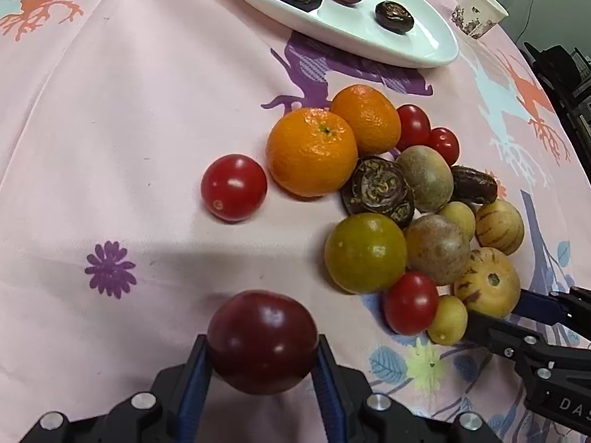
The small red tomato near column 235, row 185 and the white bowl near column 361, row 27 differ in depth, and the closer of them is the small red tomato.
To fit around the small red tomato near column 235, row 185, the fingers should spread one inch.
